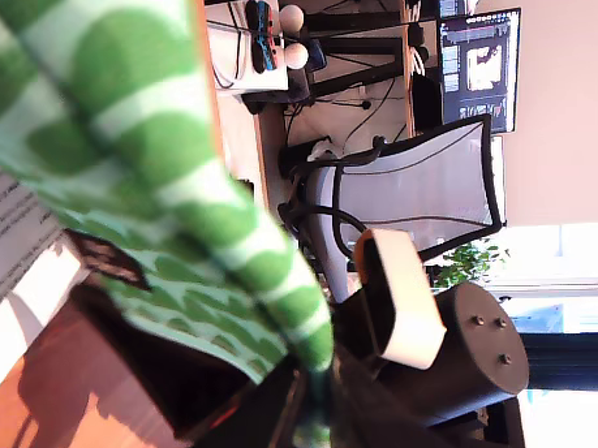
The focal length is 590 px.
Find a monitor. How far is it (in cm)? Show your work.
Pixel: (478, 52)
Edge pixels: (442, 71), (516, 71)
Size in pixels = 516 - 442 = 74 px
Physical size ≈ 36.1 cm
Distance from the camera = focal length × physical size / size in pixels = 590 × 36.1 / 74 = 287.8 cm
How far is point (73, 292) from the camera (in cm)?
29.4
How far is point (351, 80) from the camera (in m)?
3.076
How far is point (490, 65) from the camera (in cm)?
294.9
